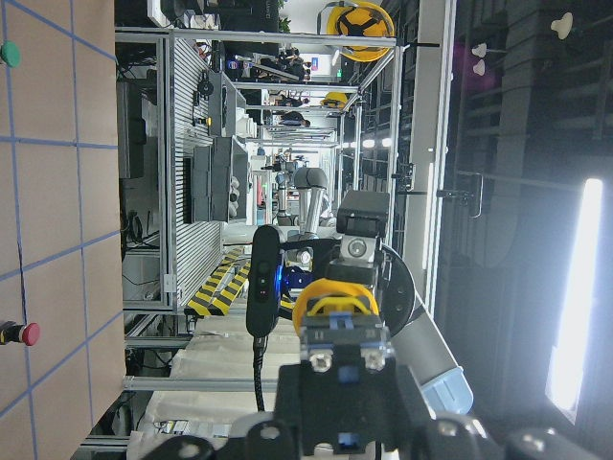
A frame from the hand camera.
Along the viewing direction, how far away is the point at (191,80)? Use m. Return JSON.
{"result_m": 2.114}
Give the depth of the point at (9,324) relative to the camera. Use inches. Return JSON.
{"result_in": 29.3}
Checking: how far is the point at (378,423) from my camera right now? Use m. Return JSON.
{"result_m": 0.131}
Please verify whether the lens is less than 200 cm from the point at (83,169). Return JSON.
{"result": true}
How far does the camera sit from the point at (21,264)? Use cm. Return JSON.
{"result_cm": 83.0}
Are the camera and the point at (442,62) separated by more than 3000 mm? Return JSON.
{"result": false}
